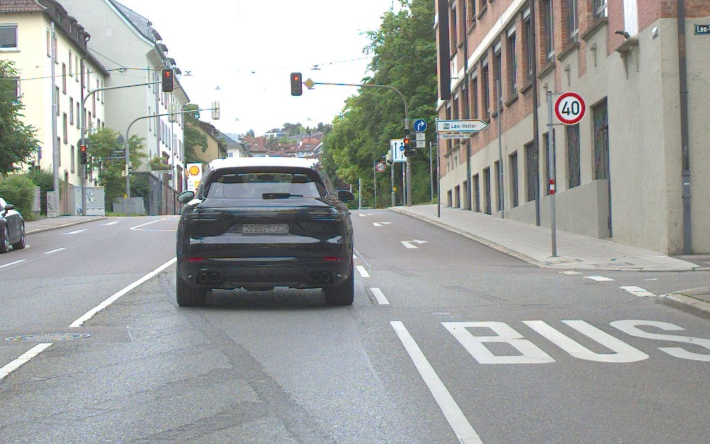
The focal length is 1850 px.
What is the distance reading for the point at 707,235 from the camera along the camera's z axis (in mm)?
31446

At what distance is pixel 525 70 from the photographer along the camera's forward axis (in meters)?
55.4

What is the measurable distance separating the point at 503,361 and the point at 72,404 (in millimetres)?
3983

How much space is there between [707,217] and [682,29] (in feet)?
10.5

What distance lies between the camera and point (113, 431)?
10.8m

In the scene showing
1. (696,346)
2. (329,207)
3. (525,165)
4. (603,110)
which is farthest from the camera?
(525,165)

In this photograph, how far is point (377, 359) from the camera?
48.6ft

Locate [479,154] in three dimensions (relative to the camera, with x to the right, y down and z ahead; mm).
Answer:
(4743, -2565, 70669)

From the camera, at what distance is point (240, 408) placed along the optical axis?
1184 centimetres

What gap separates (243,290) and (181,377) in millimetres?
6554

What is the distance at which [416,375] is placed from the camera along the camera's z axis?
1368cm

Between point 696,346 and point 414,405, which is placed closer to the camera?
point 414,405

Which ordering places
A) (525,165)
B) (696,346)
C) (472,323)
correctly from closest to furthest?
(696,346)
(472,323)
(525,165)

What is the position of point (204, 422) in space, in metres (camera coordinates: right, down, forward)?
(-0.92, 1.21, 11.26)

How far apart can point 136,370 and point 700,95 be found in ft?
62.9

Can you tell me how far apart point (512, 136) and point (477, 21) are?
13.8 meters

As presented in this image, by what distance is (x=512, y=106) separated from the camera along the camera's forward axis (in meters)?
57.9

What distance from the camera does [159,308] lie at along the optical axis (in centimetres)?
2033

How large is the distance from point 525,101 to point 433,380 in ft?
139

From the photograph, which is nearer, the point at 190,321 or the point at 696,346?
the point at 696,346

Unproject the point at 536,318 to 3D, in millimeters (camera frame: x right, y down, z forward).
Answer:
(1842, 969, 18891)

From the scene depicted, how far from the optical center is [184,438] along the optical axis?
10.7 m

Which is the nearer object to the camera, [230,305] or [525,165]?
[230,305]
